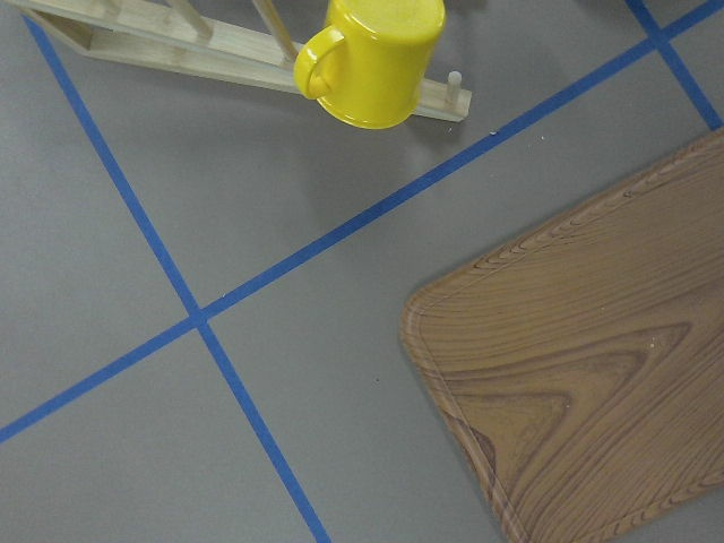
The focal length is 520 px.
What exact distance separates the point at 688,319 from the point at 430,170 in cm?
20.8

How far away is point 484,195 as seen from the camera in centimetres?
38.9

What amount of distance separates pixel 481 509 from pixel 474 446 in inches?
2.00

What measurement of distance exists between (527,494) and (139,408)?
0.30 metres

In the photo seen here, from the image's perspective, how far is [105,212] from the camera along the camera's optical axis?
1.363 ft

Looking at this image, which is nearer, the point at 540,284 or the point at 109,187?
the point at 540,284

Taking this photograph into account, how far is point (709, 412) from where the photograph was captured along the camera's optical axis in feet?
1.18

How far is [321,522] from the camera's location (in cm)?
39.4

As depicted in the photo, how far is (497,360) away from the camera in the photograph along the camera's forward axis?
0.37 meters

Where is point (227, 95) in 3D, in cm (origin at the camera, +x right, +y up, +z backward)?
(-10.5, 13.9, -40.9)

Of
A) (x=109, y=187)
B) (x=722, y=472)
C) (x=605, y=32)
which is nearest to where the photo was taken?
(x=722, y=472)

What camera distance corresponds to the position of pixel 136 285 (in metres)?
0.41

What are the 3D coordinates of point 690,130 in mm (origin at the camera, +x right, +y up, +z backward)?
(236, 103, -377)

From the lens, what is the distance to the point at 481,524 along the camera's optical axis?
1.259ft

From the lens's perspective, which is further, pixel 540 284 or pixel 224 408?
pixel 224 408

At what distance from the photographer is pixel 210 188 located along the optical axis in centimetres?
40.8

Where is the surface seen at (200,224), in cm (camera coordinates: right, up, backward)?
(-12.6, 3.8, -40.8)

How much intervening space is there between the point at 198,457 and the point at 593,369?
0.30 meters

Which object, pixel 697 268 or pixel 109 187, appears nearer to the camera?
pixel 697 268

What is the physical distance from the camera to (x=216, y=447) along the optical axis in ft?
1.32

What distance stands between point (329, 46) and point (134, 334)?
26.5cm

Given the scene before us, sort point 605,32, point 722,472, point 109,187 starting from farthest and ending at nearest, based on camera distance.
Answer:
point 109,187
point 605,32
point 722,472
